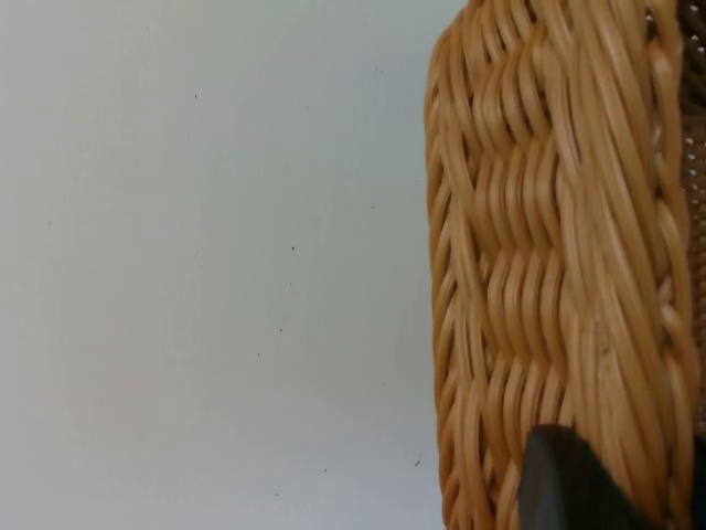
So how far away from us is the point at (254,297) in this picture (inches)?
10.6in
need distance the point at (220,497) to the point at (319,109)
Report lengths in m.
0.162m
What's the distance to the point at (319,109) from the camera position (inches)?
11.4in
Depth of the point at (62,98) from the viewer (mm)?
245mm
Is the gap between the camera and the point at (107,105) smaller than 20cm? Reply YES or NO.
NO
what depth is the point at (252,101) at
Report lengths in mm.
277mm
